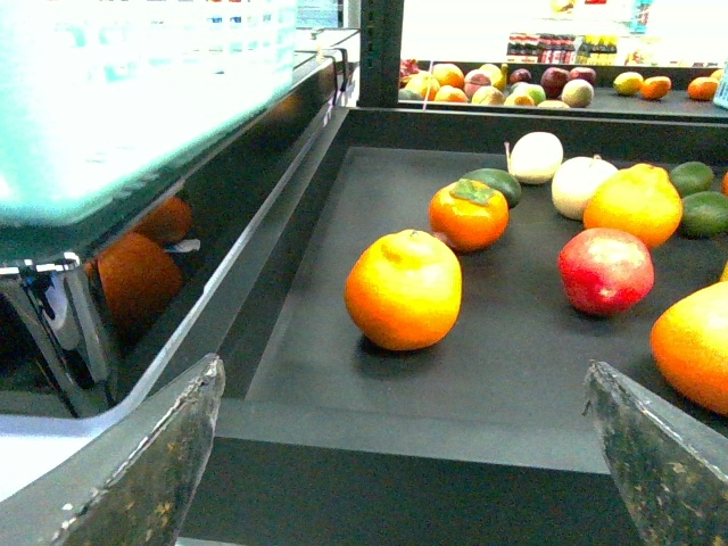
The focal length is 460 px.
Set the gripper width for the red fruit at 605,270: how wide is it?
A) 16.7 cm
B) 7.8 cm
B
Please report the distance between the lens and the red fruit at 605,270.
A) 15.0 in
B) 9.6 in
A
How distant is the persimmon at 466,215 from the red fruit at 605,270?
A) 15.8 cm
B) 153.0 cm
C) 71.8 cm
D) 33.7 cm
A
